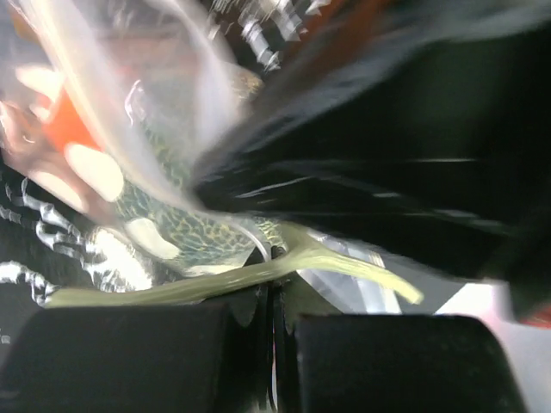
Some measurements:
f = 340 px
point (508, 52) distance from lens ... 4.5 cm
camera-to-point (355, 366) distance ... 3.1 cm
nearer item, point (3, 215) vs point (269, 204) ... point (269, 204)
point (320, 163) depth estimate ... 7.3 cm
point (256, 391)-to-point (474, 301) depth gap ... 38.5 cm
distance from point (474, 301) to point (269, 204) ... 47.4 cm
